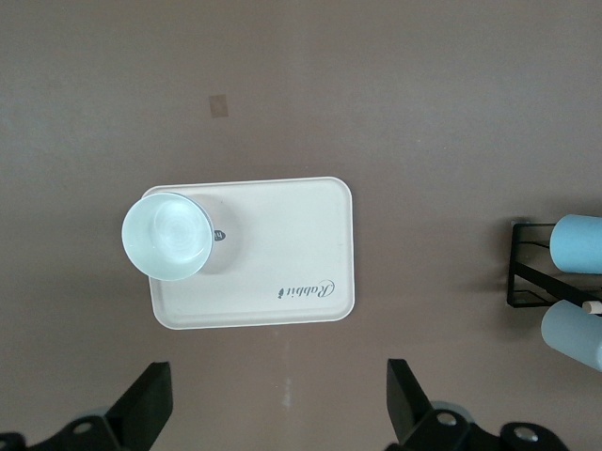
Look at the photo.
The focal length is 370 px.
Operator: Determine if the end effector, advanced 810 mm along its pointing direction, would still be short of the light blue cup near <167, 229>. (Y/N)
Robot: N
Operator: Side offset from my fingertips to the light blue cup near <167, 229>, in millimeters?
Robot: Something like 184 mm to the left.
